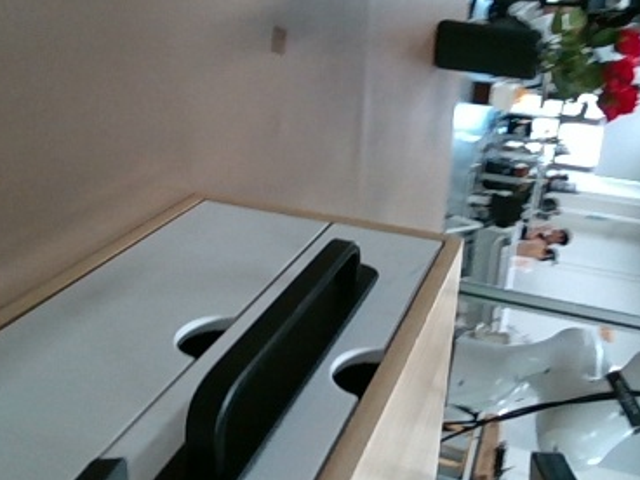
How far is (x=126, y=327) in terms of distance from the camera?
353 mm

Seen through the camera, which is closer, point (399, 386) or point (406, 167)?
point (399, 386)

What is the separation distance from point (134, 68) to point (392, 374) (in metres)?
0.253

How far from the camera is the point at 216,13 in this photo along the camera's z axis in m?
0.502

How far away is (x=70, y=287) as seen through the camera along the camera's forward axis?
15.35 inches

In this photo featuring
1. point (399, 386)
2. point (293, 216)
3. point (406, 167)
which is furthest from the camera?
point (406, 167)

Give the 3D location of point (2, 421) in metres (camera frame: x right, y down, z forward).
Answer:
(-0.129, 0.074, 0.289)

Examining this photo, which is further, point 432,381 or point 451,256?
point 451,256

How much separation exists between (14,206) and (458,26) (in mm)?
1003

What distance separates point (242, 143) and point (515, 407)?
2.144 feet

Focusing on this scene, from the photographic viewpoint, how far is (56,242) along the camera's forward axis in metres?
0.392

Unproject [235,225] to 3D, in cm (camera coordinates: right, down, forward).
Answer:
(-5.7, -1.1, 47.2)

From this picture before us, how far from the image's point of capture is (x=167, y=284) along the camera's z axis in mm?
395

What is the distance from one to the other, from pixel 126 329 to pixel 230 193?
245 millimetres

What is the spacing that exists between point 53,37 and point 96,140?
0.067m

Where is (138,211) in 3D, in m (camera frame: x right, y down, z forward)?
(-0.120, -0.020, 0.460)

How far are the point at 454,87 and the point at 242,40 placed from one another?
110.8 cm

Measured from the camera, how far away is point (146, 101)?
0.445 meters

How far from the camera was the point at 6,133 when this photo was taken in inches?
13.45

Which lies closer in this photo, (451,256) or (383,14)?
(451,256)

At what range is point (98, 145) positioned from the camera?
409 millimetres

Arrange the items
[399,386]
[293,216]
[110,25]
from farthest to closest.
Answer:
1. [293,216]
2. [110,25]
3. [399,386]

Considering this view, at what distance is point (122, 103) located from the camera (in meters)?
0.422
